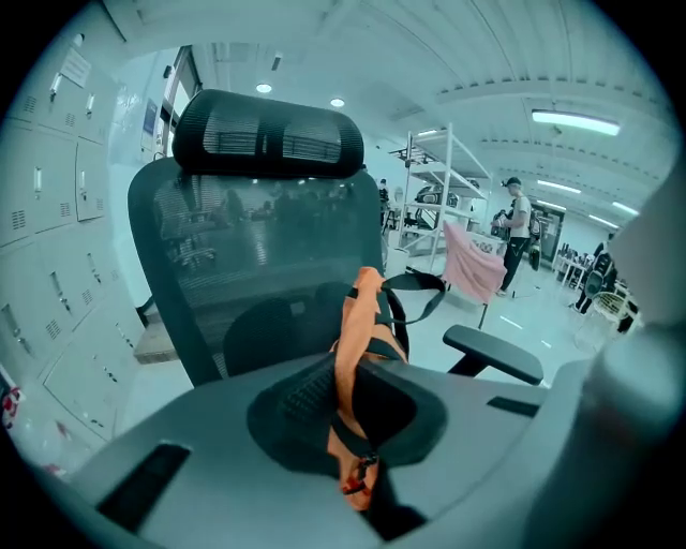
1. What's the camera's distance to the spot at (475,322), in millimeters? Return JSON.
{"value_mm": 1353}
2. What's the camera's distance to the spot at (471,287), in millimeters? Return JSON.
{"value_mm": 1284}
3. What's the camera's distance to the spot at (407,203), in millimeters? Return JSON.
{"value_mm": 1934}
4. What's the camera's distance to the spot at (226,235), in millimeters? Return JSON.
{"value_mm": 218}
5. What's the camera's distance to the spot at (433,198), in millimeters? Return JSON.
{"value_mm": 1683}
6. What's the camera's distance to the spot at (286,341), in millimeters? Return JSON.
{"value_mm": 270}
